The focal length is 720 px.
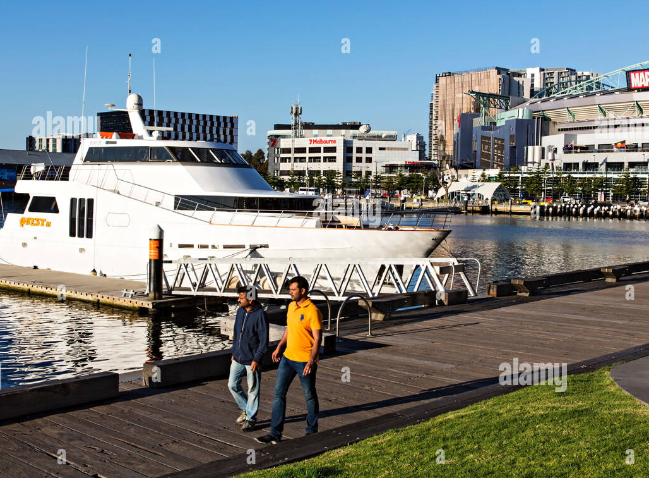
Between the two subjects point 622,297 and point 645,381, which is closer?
point 645,381

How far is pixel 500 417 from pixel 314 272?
50.1 ft

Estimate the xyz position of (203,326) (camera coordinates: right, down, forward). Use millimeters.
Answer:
(-4070, 2947, 24537)

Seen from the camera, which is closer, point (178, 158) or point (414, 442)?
point (414, 442)

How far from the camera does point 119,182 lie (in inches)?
1248

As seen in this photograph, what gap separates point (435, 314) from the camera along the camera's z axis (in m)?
17.7

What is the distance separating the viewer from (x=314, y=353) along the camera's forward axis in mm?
8646

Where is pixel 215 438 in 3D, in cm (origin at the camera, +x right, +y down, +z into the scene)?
(-130, 238, 869)

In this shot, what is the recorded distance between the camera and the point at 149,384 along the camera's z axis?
1085cm

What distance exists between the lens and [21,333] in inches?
909

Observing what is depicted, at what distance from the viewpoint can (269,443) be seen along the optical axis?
842 centimetres

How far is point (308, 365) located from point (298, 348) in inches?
10.1

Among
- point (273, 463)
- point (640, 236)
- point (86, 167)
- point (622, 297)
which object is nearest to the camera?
point (273, 463)

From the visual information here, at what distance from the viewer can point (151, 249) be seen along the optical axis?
83.3 feet

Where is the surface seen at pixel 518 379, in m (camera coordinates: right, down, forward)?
(2.93, 2.12, 10.89)

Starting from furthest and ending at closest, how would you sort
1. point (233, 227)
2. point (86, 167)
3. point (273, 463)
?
point (86, 167)
point (233, 227)
point (273, 463)

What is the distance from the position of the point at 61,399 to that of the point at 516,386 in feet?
20.9

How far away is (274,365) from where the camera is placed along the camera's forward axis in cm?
1219

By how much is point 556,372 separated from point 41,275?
26.0 meters

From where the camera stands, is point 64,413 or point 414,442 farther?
point 64,413

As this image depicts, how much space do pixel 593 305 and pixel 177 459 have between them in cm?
1437

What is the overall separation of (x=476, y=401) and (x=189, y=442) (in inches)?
151

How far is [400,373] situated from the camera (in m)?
11.7
